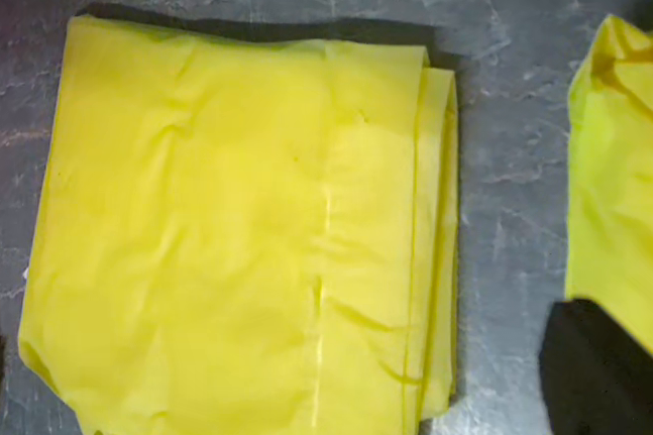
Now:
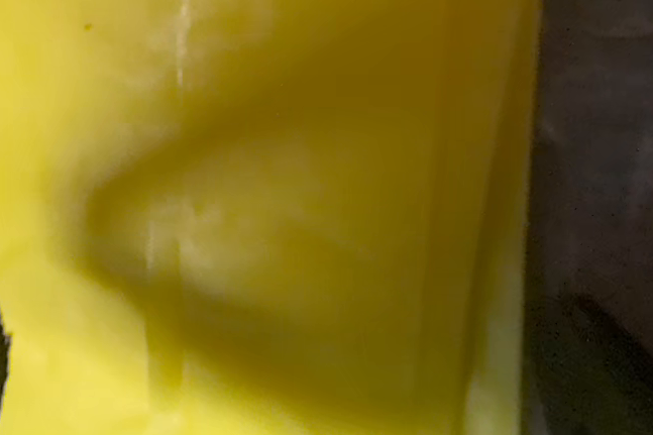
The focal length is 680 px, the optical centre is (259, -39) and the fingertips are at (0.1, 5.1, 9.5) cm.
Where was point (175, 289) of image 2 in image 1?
[320, 277]
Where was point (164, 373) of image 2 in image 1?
[313, 317]
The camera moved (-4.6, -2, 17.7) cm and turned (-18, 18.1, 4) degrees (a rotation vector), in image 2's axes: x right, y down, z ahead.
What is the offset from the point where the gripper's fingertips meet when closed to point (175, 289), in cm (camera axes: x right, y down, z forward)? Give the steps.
Match in image 1: (320, 277)
Lens distortion: small, but non-square pixels can throw off triangulation
Depth ≈ 10.9 cm
Right of the camera ≈ -1.3 cm
Down from the camera ≈ 4.9 cm
Offset = (right, down, depth) - fingertips = (-1.3, 4.9, 10.9) - (0.1, 5.1, 9.5) = (-1.4, -0.2, 1.4) cm
Would closing now pinch that exact spot? maybe
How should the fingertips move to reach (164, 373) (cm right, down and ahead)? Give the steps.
Match in image 1: (313, 317)
Lens distortion: small, but non-square pixels can throw off triangulation
Depth ≈ 11.2 cm
Right of the camera ≈ -1.6 cm
Down from the camera ≈ 6.3 cm
Offset = (right, down, depth) - fingertips = (-1.6, 6.3, 11.2) - (0.1, 5.1, 9.5) = (-1.7, 1.2, 1.7) cm
Would closing now pinch that exact spot? no
